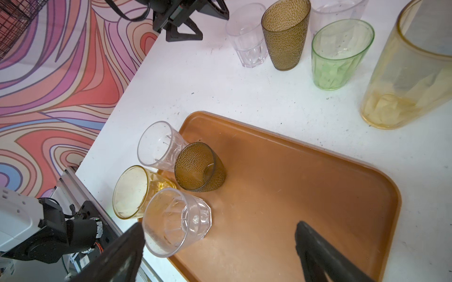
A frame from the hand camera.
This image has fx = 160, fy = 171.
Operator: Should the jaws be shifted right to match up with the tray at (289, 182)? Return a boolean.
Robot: True
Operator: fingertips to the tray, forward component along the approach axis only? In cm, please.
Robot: 13.7 cm.
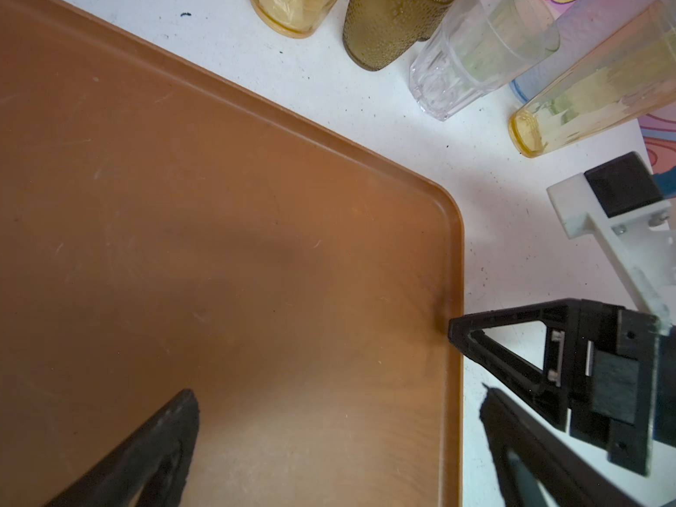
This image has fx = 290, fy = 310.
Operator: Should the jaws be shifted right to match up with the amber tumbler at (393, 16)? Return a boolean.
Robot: True
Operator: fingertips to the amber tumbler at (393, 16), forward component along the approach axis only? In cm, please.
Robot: 20.0 cm.
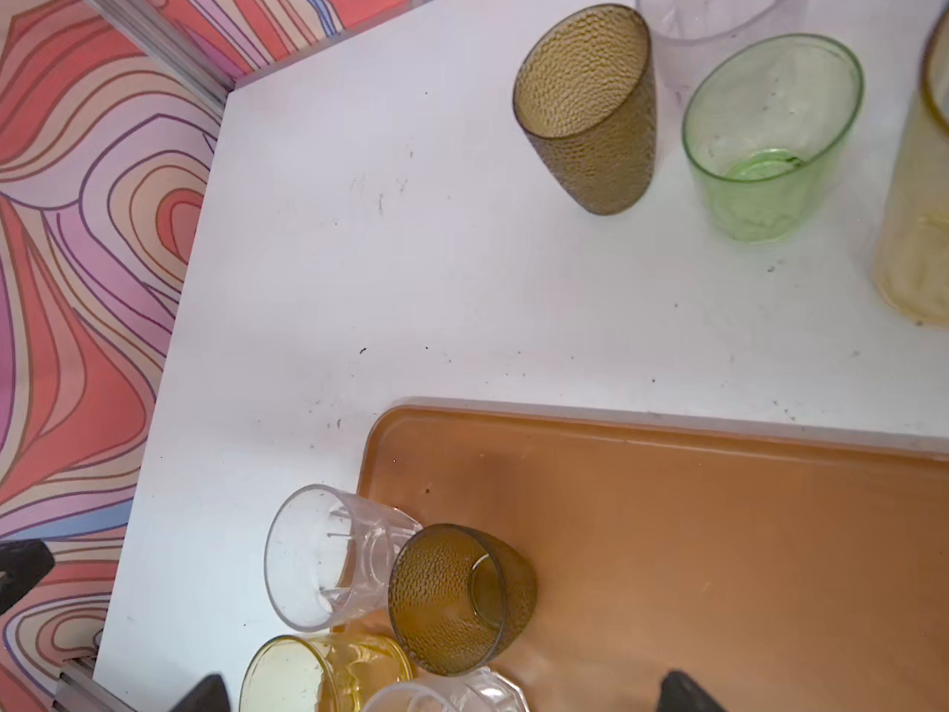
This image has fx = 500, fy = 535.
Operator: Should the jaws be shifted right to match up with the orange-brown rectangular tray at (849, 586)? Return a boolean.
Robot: True
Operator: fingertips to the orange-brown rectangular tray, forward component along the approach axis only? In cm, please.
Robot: 12.0 cm.
